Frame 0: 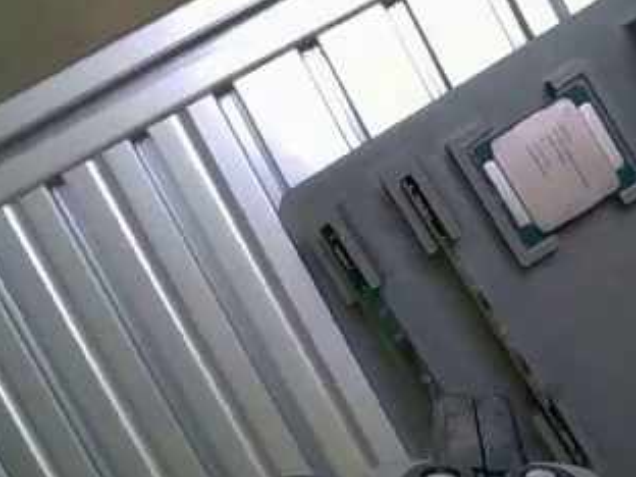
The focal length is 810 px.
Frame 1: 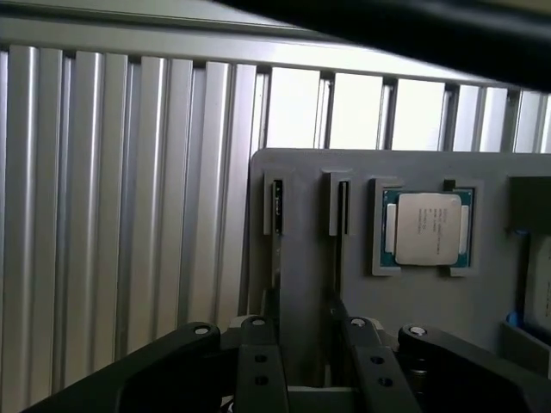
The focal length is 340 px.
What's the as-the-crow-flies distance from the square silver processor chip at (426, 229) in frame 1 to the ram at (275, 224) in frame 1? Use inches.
3.5

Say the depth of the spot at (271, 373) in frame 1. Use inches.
3.2

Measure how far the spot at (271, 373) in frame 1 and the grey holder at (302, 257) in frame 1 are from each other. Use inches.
5.2

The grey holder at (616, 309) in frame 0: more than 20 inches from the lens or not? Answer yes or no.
No

